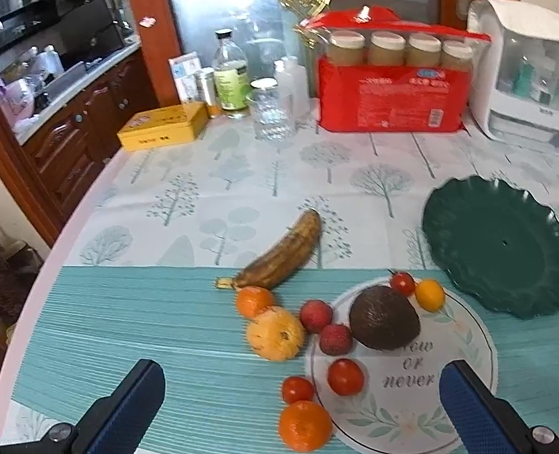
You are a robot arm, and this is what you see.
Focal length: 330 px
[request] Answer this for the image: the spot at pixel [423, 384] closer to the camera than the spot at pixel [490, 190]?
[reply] yep
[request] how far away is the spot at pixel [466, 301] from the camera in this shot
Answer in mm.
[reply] 327
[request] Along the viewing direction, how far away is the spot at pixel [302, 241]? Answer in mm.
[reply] 379
